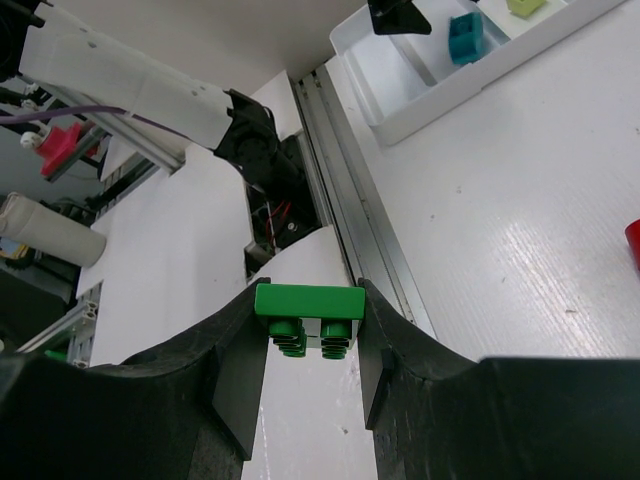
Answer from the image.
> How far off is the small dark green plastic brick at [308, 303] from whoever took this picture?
It's roughly 113 millimeters from the lens.
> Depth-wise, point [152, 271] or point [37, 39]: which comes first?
I'd say point [37, 39].
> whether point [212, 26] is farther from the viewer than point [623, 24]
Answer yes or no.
Yes.
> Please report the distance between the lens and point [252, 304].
I'd estimate 115 millimeters.
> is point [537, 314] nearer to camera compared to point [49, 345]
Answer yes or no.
Yes.
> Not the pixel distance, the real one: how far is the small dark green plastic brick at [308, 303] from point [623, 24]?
About 485 millimeters.
